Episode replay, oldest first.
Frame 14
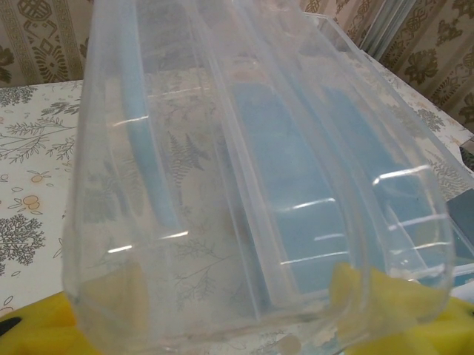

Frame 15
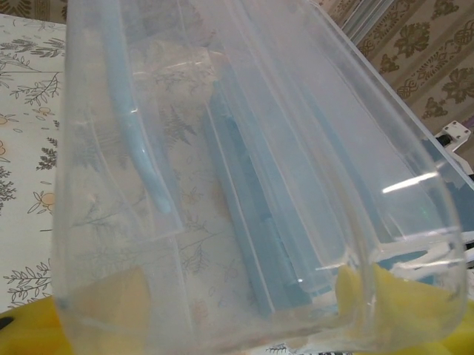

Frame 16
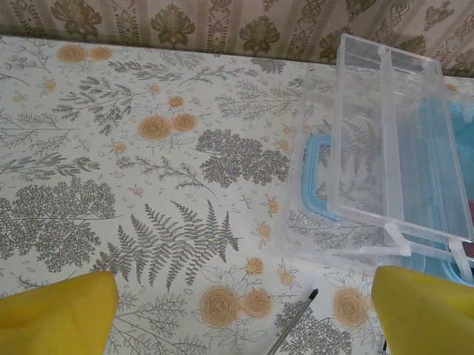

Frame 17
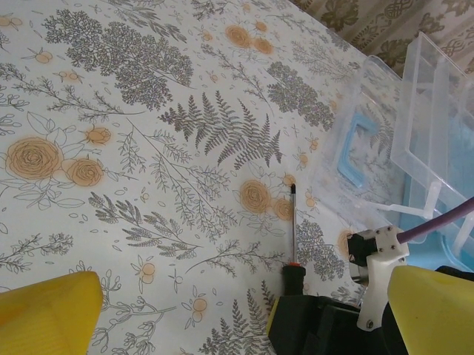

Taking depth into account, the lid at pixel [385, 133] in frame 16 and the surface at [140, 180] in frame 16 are 28 centimeters apart.
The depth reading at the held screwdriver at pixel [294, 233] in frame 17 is 34 centimeters.
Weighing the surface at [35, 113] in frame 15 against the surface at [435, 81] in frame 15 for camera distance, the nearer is the surface at [35, 113] in frame 15.
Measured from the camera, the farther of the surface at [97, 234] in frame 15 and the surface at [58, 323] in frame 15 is the surface at [97, 234] in frame 15.
